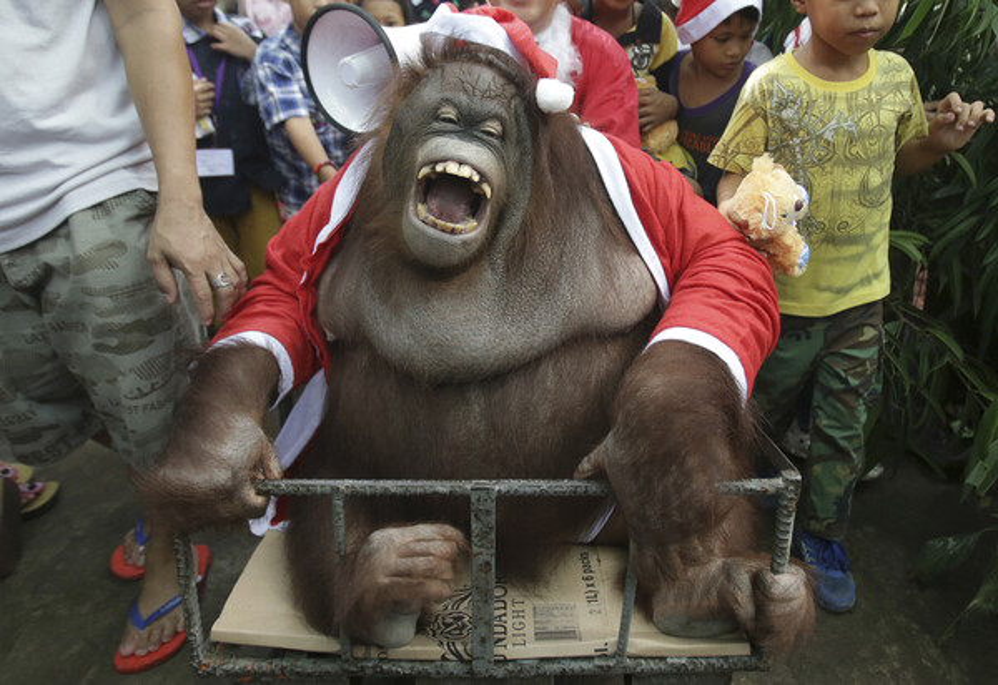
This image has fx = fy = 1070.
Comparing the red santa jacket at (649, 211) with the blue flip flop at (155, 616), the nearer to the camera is the red santa jacket.
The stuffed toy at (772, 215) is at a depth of 5 feet.
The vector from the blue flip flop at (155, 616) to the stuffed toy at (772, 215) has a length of 4 feet.
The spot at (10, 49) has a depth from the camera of 5 feet.
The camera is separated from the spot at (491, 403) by 5 feet.
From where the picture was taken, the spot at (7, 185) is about 5 feet away.
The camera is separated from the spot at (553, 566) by 5 feet.
